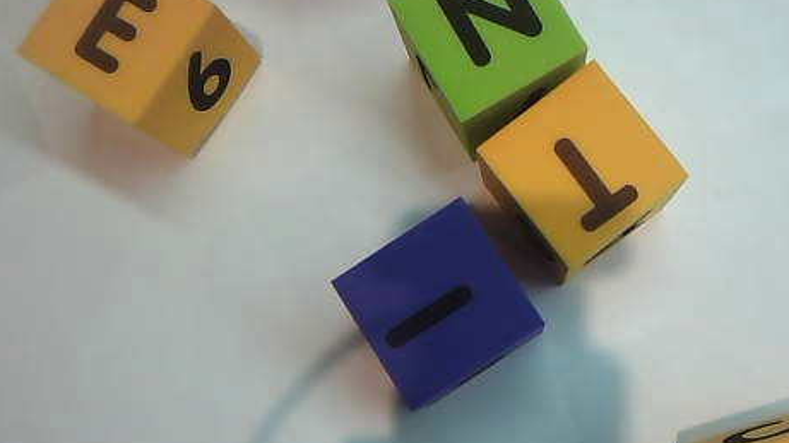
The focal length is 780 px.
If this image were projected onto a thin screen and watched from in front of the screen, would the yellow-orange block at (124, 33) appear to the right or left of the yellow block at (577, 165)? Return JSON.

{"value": "left"}

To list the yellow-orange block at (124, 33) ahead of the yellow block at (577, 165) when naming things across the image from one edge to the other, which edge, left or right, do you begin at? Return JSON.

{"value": "left"}

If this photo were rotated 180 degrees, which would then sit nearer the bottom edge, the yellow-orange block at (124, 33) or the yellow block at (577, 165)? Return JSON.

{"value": "the yellow-orange block"}

